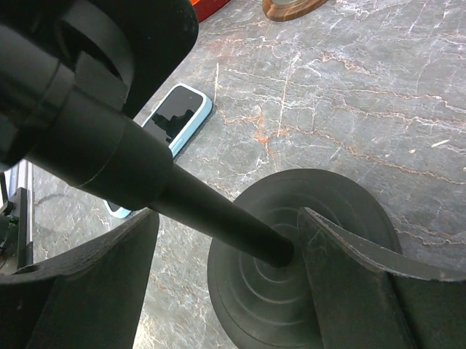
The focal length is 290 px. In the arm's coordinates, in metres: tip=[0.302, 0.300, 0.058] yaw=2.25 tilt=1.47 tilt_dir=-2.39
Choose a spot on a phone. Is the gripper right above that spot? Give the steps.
Phone: pixel (185, 107)
Going straight down, the gripper lands at: (268, 242)
Error right in the picture ≈ -0.073 m
Error up in the picture ≈ 0.152 m
Picture right, in the arm's axes = (cos(yaw), sin(yaw)) = (cos(2.25), sin(2.25)) = (-0.628, 0.778)
Picture up, in the arm's axes = (-sin(yaw), cos(yaw)) = (-0.778, -0.628)
Move = error right * picture right + error up * picture up = -0.073 * (-0.628, 0.778) + 0.152 * (-0.778, -0.628) = (-0.072, -0.152) m
New position = tip + move = (0.302, 0.300) + (-0.072, -0.152) = (0.230, 0.148) m
Length of the move = sqrt((-0.072)^2 + (-0.152)^2) = 0.168 m
Lined up (within 0.02 m)? 0.168 >= 0.02, so no
